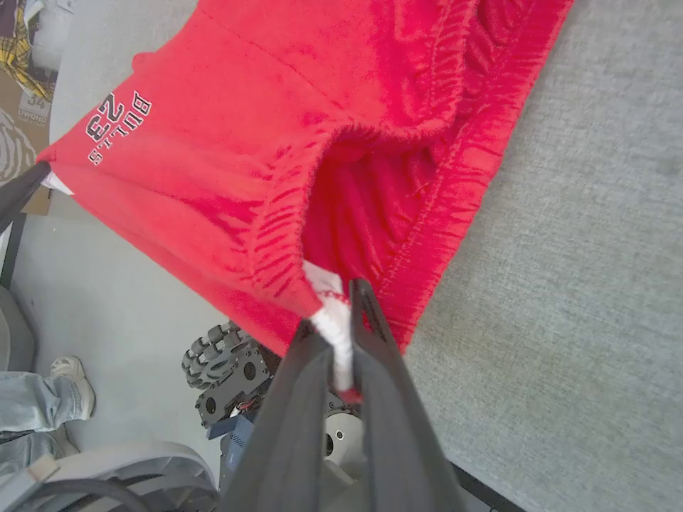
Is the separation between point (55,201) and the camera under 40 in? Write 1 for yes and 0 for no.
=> 0
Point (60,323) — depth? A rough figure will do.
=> approx. 122 cm
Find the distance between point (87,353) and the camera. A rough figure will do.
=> approx. 109 cm
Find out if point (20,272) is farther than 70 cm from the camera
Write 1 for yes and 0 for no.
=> 1
